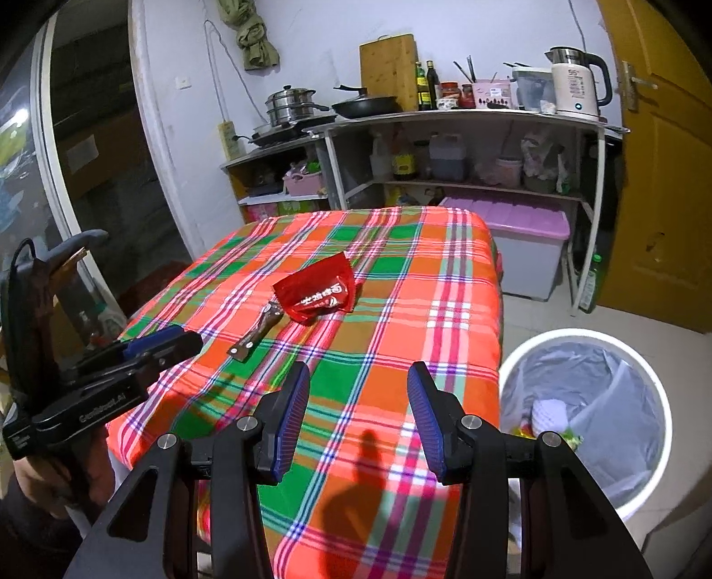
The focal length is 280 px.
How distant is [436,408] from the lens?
3.33 inches

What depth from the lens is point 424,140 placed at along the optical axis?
1.126m

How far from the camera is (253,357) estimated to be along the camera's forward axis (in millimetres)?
284

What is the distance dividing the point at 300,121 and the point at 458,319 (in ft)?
3.832

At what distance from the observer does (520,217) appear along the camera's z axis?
88.1 centimetres

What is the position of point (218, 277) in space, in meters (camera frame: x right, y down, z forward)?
(-0.259, -0.025, 0.481)

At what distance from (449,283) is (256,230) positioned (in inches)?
19.45

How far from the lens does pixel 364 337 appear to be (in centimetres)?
27.9

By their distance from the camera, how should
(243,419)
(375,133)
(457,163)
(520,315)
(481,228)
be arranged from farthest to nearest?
(375,133) > (457,163) > (520,315) > (481,228) > (243,419)

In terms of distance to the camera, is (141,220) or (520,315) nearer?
(520,315)

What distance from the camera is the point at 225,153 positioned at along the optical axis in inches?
51.34

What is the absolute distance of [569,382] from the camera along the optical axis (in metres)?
0.293

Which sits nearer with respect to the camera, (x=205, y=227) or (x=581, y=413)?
(x=581, y=413)

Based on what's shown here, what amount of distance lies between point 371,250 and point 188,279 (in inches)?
14.69

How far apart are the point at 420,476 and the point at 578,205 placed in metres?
1.288

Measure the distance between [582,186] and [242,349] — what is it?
1305mm

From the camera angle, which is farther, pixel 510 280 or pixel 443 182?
pixel 443 182

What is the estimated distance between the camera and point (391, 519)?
0.435ft

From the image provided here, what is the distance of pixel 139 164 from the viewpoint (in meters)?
2.082

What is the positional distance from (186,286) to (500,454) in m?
0.561

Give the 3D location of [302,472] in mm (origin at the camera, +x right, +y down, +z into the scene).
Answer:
(-40, 133, 169)

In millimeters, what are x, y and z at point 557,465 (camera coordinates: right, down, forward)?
(56, 47, 49)

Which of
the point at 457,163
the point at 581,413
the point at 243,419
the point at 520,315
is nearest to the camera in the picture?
the point at 243,419
